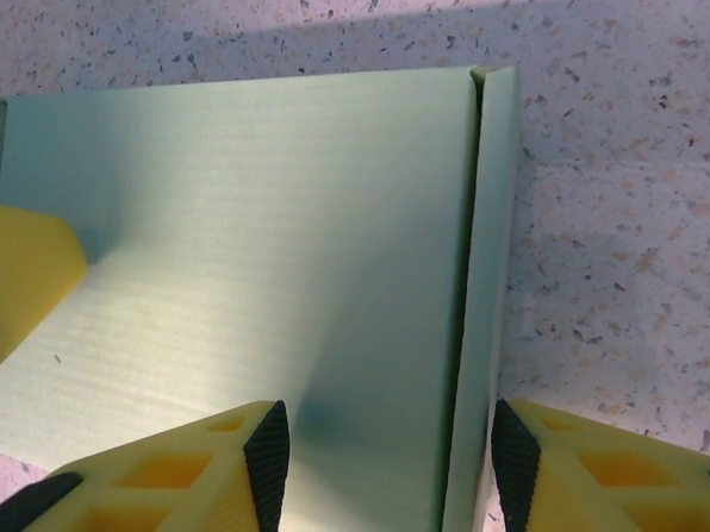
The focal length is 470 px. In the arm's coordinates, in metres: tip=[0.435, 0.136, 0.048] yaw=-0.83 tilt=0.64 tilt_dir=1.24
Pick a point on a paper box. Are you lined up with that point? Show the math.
Paper box: at (294, 237)
Spot straight below the gripper: (389, 424)
Offset right in the picture ≈ -0.019 m
Offset up in the picture ≈ 0.038 m
Picture right, in the arm's axes = (cos(yaw), sin(yaw)) = (cos(-0.83), sin(-0.83)) = (0.675, -0.738)
Picture up, in the arm's axes = (-sin(yaw), cos(yaw)) = (0.738, 0.675)
Move = offset right · picture right + offset up · picture up = -0.019 · (0.675, -0.738) + 0.038 · (0.738, 0.675) = (0.015, 0.040) m
New position = tip + move = (0.435, 0.136) + (0.015, 0.040) = (0.450, 0.176) m
Length of the move = √(0.015² + 0.040²) = 0.043 m
Lined up (within 0.02 m)? 0.043 ≥ 0.02, so no
